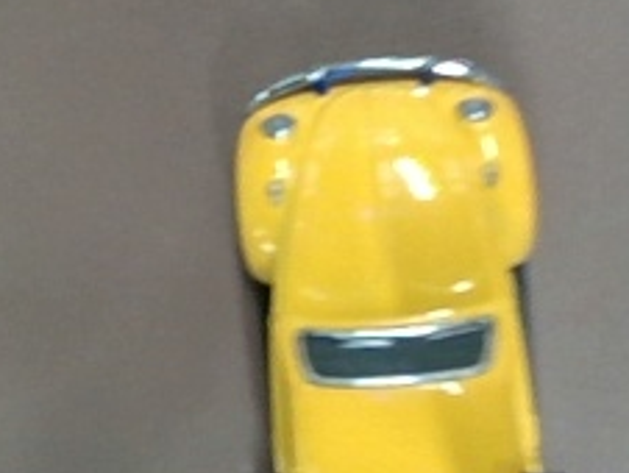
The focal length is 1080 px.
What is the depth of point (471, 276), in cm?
15.6
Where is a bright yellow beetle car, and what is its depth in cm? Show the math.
Pixel: (382, 168)
Edge pixels: (270, 392), (531, 376)
Size in pixels = sqrt((531 - 270)**2 + (392 - 376)**2) = 261 px
True size ~ 3.9 cm
Distance = focal length * true size / size in pixels = 1080 * 3.9 / 261 = 16.1 cm
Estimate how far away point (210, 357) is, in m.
0.190
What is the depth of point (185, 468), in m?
0.192
